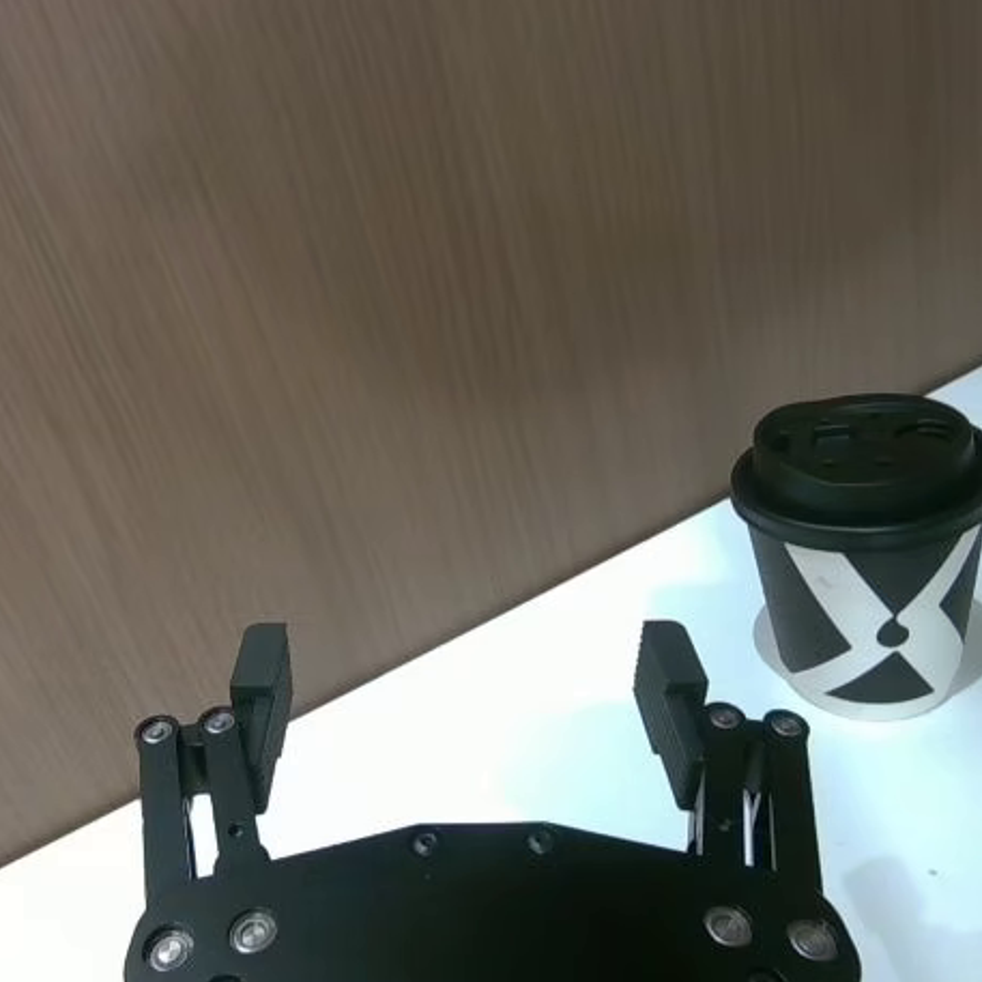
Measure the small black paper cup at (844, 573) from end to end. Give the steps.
True size ≈ 12.2 cm
Endpoints: (812, 702), (890, 396)
Size in pixels = √((890 - 812)² + (702 - 396)²) = 316 px
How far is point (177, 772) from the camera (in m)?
0.151
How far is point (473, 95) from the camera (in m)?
0.370
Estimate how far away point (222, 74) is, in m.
0.326
